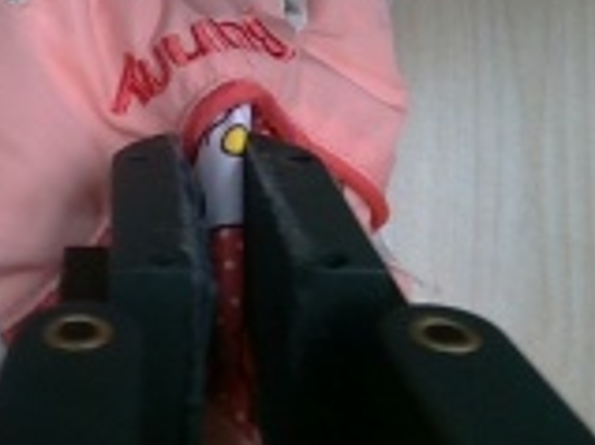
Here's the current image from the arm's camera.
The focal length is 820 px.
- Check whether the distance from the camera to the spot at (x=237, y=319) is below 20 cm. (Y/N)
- Y
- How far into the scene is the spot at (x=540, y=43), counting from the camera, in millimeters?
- 233 mm
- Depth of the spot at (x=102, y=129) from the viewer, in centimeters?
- 9.2 cm
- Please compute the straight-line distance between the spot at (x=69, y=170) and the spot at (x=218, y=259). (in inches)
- 0.8 in
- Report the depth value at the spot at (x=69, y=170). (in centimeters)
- 8.9 cm
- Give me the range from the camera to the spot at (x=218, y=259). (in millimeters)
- 94 mm
